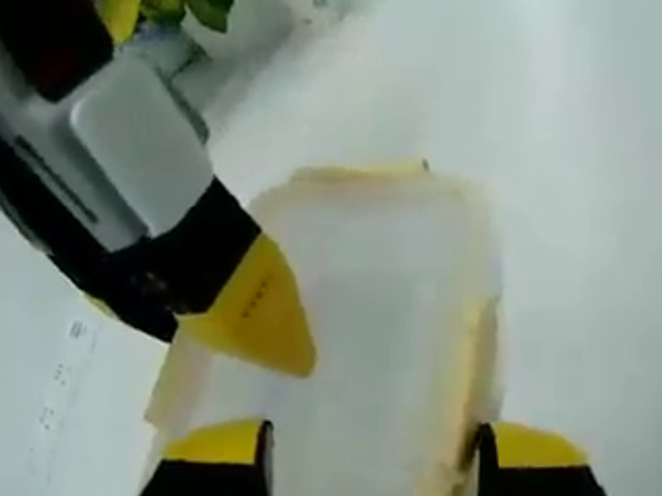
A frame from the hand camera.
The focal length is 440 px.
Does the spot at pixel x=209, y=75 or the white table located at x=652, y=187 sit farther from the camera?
the spot at pixel x=209, y=75
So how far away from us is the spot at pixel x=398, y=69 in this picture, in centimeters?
33.5 centimeters
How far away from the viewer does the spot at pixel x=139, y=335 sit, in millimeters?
296 millimeters
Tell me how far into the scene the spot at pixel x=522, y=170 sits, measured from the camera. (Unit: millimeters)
227 millimeters
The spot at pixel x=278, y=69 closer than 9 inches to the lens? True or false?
false
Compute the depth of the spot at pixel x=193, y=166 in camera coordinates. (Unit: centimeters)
9.1 centimeters
